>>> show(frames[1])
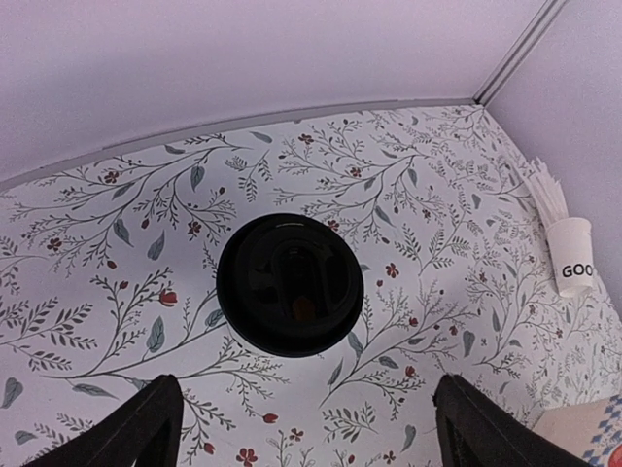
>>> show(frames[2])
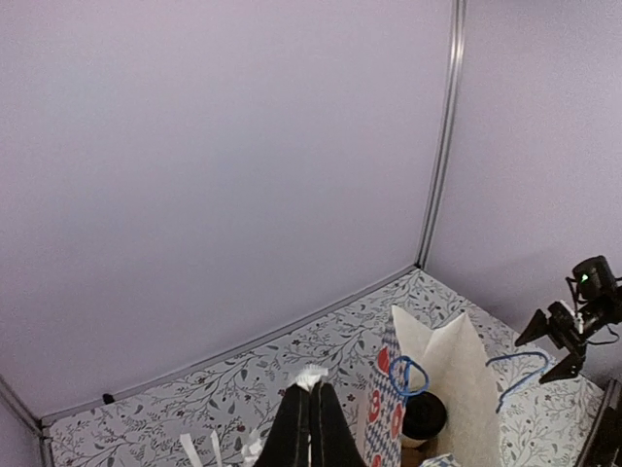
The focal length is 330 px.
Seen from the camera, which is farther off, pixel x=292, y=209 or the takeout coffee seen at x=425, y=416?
pixel x=292, y=209

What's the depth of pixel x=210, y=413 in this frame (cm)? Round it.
about 56 centimetres

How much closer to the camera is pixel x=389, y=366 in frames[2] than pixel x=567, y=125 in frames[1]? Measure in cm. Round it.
12 centimetres

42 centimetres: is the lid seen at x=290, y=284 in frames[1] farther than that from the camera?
no

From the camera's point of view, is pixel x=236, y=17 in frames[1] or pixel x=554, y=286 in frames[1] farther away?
pixel x=554, y=286 in frames[1]

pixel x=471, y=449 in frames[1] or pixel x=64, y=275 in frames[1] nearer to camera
pixel x=471, y=449 in frames[1]

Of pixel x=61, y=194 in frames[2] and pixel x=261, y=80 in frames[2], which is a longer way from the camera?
pixel x=261, y=80 in frames[2]

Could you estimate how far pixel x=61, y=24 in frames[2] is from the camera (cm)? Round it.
about 30 centimetres

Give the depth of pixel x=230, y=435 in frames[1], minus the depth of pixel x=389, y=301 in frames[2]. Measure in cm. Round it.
-67 centimetres

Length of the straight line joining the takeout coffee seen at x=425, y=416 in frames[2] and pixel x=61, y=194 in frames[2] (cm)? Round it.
about 65 centimetres

